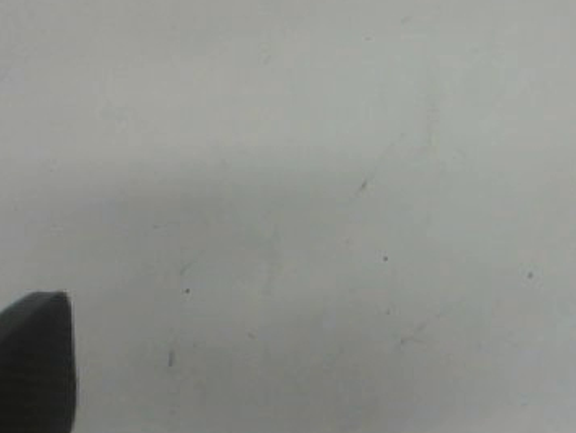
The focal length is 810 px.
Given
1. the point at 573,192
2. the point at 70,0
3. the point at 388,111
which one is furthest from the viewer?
the point at 573,192

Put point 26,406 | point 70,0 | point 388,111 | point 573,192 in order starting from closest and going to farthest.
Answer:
point 26,406, point 70,0, point 388,111, point 573,192

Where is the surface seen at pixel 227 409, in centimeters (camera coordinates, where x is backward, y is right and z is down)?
(-27.7, -1.9, 6.3)

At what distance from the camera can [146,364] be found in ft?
0.871

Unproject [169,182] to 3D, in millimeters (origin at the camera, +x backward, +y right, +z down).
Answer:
(-252, -36, -11)

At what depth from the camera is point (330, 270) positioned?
10.81 inches

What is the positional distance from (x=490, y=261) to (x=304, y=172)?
3.15 inches

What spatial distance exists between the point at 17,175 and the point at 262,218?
0.073m

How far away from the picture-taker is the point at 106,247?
0.253m

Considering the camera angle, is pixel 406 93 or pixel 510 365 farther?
pixel 510 365

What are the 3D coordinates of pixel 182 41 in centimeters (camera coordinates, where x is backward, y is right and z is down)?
(-24.2, -3.1, -5.2)

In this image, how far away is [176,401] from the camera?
0.891 feet

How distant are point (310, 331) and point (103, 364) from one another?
0.218 feet

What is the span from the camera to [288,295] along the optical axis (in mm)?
273

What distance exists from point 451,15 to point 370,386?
132 mm

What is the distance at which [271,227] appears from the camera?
26.5cm

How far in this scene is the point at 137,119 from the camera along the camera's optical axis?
0.803ft

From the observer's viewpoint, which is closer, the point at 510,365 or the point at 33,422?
the point at 33,422

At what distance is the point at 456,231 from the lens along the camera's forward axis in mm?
284

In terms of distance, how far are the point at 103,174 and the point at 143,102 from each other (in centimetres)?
2.4

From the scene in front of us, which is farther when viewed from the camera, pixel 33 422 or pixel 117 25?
pixel 117 25

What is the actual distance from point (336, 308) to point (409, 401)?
0.048 metres

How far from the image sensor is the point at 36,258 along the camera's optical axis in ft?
0.814
